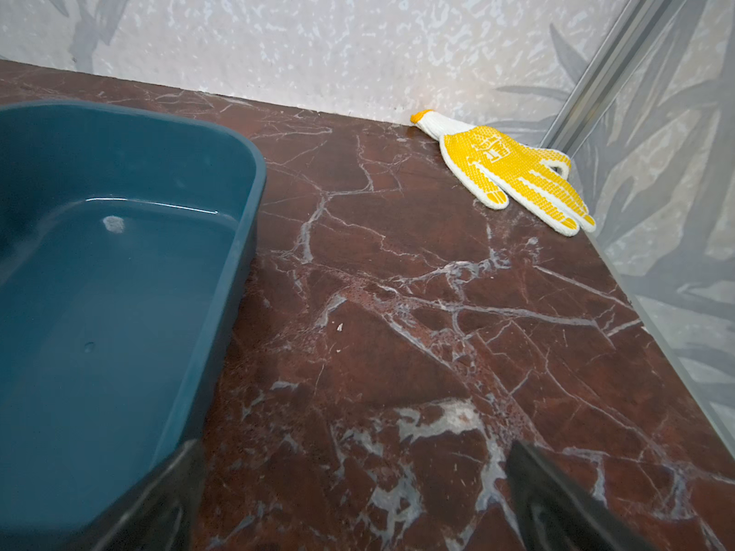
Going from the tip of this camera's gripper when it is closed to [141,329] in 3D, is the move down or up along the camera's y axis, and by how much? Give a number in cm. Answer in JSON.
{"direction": "up", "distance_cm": 2.1}

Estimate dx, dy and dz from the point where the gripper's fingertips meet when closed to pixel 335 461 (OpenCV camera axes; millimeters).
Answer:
(-14, 38, 63)

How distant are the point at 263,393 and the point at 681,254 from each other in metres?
0.401

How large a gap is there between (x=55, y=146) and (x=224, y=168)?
10.7cm

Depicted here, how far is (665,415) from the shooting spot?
0.212 metres

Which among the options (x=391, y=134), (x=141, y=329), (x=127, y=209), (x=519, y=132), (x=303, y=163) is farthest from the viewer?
(x=519, y=132)

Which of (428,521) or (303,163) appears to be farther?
(303,163)

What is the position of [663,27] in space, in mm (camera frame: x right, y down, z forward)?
(318, -249, 346)

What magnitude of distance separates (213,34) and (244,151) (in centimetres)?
25.5

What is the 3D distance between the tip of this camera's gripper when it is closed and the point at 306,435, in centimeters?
7.8

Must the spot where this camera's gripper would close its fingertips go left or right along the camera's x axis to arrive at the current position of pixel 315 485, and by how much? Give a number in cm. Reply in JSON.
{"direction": "left", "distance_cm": 2.3}

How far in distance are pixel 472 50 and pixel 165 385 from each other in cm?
45.4

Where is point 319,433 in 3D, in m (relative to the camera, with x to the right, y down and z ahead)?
(-0.026, 0.079, 0.164)

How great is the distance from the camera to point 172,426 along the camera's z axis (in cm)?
9.3

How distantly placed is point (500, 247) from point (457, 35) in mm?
261

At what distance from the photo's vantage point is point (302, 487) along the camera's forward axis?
0.148 metres

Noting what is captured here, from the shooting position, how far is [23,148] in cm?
18.5

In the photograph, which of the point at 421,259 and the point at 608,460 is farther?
the point at 421,259

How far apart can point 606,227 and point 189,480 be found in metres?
0.475

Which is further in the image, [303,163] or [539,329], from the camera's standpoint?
[303,163]

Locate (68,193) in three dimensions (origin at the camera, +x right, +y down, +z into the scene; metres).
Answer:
(-0.214, -0.055, 0.213)

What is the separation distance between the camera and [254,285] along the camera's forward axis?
21.0 centimetres

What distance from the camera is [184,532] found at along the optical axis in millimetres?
82

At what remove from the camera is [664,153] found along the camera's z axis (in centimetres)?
33.7

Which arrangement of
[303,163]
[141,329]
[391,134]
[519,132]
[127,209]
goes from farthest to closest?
1. [519,132]
2. [391,134]
3. [303,163]
4. [127,209]
5. [141,329]

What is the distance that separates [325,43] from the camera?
368mm

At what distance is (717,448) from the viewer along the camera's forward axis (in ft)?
0.671
